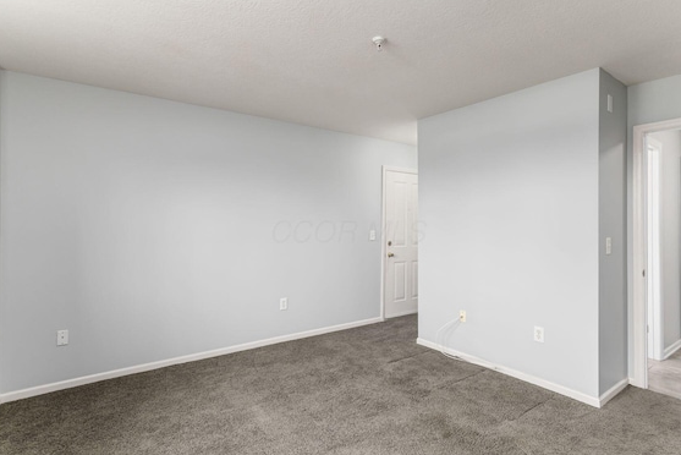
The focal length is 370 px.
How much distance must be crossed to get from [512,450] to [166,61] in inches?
134

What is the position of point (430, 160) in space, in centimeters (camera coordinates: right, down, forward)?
(97, -71, 396)

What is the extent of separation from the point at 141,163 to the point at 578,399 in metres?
4.07

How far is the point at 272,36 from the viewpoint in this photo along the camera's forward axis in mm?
2299

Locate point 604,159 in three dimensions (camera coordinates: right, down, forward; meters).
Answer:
(1.97, -0.51, 2.73)

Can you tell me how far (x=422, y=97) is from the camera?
132 inches

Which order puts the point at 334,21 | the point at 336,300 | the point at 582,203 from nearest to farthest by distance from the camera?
the point at 334,21, the point at 582,203, the point at 336,300

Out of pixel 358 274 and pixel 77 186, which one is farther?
pixel 358 274

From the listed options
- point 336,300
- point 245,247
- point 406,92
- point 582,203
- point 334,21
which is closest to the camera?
point 334,21

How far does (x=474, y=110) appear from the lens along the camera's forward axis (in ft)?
11.6

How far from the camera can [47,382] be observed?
294cm

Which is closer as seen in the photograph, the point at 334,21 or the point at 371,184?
the point at 334,21

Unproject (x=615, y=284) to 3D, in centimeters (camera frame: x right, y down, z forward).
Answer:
(217, 45, 287)

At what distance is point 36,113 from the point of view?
2.93 meters

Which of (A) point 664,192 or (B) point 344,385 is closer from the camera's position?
(B) point 344,385

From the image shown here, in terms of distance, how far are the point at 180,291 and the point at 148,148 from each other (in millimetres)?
1349

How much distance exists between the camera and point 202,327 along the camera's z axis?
3.67 metres

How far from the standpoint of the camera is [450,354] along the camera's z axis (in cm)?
370

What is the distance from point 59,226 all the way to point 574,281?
13.3ft

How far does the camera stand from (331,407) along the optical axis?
2.67 meters

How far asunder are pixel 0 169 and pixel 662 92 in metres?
5.02

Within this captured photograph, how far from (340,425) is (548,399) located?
1.60 metres

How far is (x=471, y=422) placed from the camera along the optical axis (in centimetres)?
245
